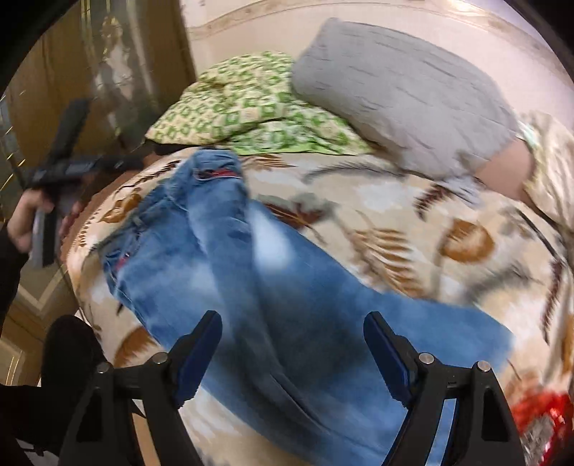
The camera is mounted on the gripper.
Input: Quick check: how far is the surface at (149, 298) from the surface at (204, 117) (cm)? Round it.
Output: ~51 cm
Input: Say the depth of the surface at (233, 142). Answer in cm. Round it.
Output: ~48 cm
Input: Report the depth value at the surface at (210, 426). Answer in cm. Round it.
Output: ~14 cm
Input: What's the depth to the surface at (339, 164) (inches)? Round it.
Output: ~16 in
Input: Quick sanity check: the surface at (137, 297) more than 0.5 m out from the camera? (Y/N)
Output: N
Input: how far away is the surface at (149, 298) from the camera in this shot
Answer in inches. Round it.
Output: ~8 in
